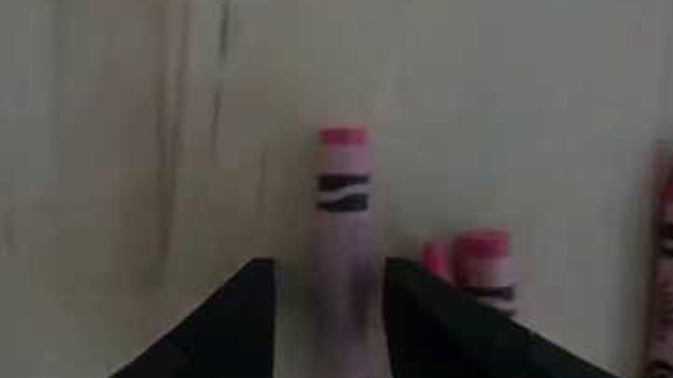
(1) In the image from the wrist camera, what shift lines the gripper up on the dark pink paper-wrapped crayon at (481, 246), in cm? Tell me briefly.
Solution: The offset is 2.6 cm to the right and 0.7 cm up.
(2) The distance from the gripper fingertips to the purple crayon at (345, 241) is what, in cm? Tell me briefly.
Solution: Approximately 0.8 cm.
